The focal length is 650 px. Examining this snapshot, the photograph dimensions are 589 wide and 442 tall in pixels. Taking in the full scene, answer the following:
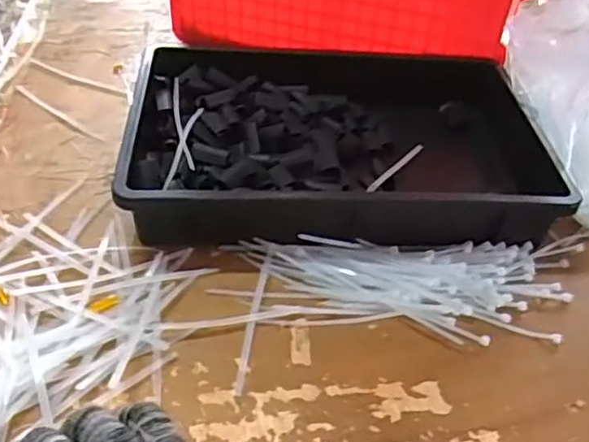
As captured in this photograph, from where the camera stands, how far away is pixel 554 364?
18.38 inches

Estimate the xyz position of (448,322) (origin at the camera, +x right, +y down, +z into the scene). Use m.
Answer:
(0.116, 0.077, 0.484)

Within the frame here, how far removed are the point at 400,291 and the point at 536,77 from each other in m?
0.25

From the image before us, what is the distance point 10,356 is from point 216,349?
13.4cm

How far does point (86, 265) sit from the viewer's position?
1.592ft

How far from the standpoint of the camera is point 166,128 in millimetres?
576

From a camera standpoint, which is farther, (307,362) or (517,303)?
(517,303)

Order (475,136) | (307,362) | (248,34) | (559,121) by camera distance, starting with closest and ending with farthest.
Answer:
1. (307,362)
2. (559,121)
3. (475,136)
4. (248,34)

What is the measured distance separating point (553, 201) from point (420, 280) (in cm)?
12.3

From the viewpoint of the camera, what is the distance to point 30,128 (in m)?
0.63

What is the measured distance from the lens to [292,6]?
2.346 feet

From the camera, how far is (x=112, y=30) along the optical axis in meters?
0.79

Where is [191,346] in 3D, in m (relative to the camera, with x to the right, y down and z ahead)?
(-0.072, 0.088, 0.454)

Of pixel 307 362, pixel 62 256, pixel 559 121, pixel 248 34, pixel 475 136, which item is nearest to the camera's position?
pixel 307 362

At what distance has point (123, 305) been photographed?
0.47m

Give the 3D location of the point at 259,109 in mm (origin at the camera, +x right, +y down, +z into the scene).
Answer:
(-33, -106, 616)

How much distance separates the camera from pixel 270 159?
575 millimetres

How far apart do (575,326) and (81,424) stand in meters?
0.37

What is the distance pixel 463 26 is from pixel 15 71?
47.8cm

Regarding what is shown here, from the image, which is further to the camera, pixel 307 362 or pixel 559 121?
pixel 559 121

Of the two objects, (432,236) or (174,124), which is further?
(174,124)

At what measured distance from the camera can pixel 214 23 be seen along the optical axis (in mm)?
751

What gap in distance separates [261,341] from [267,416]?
0.06 m
